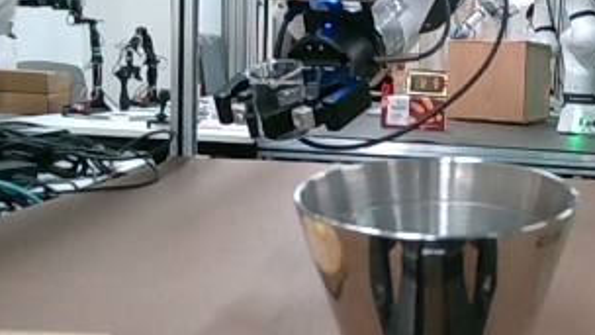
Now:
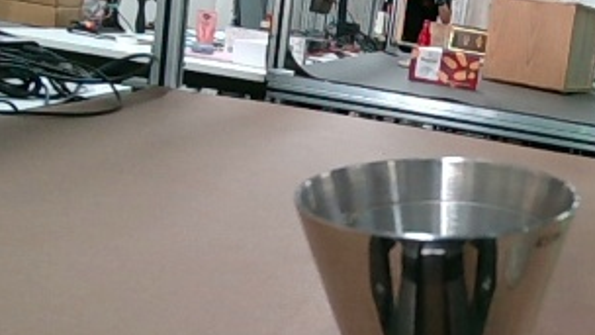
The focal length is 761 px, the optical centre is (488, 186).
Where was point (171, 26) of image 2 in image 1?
[184, 102]
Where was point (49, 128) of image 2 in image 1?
[107, 201]
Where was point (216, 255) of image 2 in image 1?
[298, 272]
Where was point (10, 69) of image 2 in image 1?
[62, 155]
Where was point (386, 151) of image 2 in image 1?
hidden
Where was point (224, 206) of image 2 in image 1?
[285, 241]
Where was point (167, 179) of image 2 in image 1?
[231, 227]
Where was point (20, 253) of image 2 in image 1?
[167, 283]
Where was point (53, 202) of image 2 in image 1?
[163, 250]
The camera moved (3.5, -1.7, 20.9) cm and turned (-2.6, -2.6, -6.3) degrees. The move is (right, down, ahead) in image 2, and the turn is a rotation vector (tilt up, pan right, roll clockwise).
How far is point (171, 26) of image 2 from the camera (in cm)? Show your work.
In image 1: (184, 102)
Lens distortion: small
Corrected for the turn = (184, 102) rotated by (2.6, 2.6, 6.3) degrees = (234, 38)
Disparity in x = 234 − 171 = 63 px
Pixels from centre = 234 − 488 = -254 px
Depth = (focal length × move right − pixels from centre × move ahead) / disparity = (761 × 3.5 − (-254) × 20.9) / 63 = (2663.5 − (-5308.6)) / 63 = 7972.1 / 63 = 126.5 cm
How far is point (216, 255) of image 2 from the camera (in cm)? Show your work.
In image 1: (298, 272)
Lens distortion: small
Corrected for the turn = (298, 272) rotated by (2.6, 2.6, 6.3) degrees = (329, 217)
Disparity in x = 329 − 216 = 113 px
Pixels from centre = 329 − 488 = -159 px
Depth = (focal length × move right − pixels from centre × move ahead) / disparity = (761 × 3.5 − (-159) × 20.9) / 113 = (2663.5 − (-3323.1)) / 113 = 5986.6 / 113 = 53.0 cm
